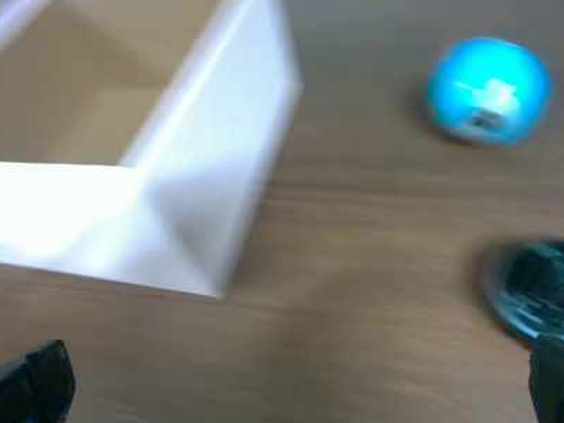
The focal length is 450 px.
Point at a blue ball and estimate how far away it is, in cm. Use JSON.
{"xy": [490, 81], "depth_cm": 24.5}
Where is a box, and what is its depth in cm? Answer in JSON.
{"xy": [96, 118], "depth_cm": 38.5}
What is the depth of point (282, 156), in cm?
31.5
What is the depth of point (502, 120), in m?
0.250
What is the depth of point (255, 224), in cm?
28.0
